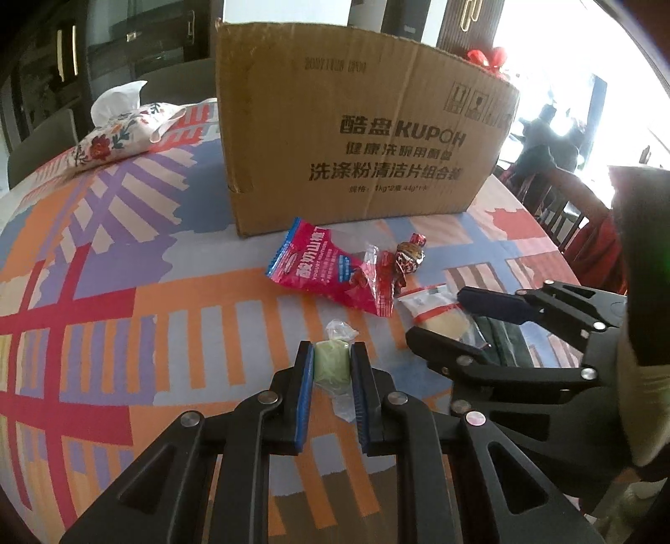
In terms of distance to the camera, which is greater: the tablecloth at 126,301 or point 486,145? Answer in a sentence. Between the tablecloth at 126,301 and point 486,145, the greater distance from the camera belongs to point 486,145.
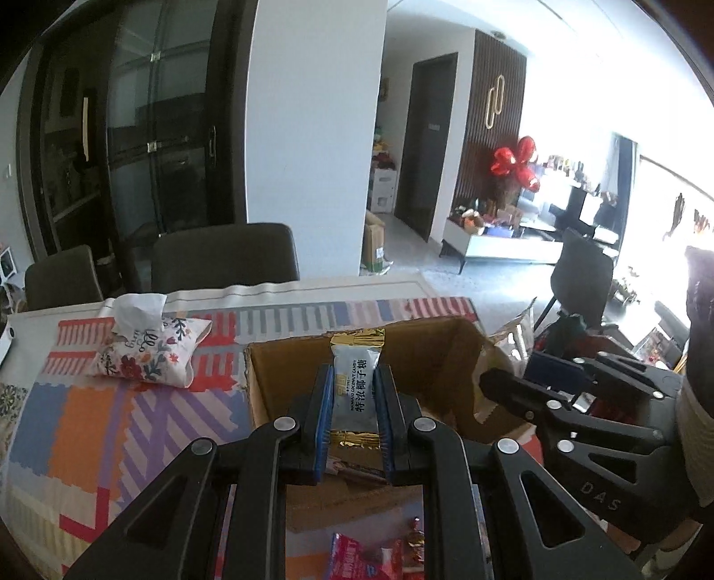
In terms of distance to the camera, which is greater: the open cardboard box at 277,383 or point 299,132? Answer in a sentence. Between the open cardboard box at 277,383 and point 299,132, the greater distance from the camera belongs to point 299,132.
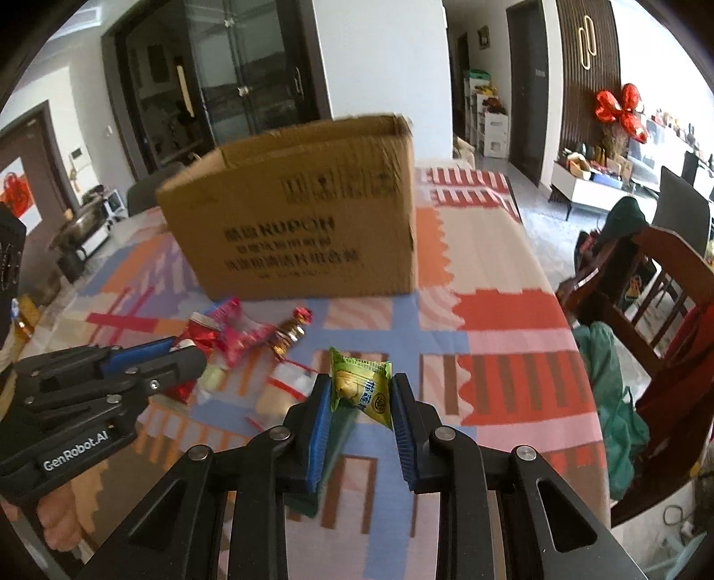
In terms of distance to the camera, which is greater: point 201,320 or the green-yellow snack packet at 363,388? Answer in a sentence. Between point 201,320 and the green-yellow snack packet at 363,388, the greater distance from the camera belongs to point 201,320.
